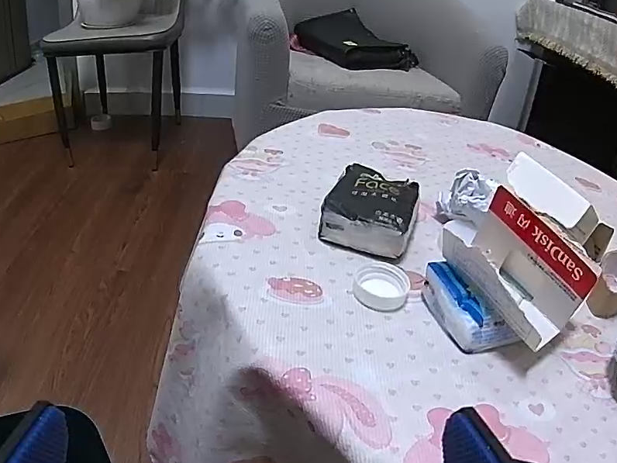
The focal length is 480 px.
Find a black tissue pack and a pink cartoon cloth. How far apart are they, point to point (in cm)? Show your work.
Black tissue pack: at (368, 211), depth ≈ 27.7 cm
Pink cartoon cloth: at (333, 405), depth ≈ 19.9 cm
Offset across the image ≈ 10.0 cm
Depth offset = 27.7 - 19.9 = 7.8 cm
Distance = √(offset across the image² + depth offset²) = √(10.0² + 7.8²) = 12.7 cm
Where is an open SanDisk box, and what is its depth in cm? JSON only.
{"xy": [542, 257], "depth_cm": 21.4}
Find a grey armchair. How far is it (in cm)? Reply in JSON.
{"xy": [382, 91], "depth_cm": 110.0}
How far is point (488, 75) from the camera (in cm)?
104.7
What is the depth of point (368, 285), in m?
0.259
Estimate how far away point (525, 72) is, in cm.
138.1
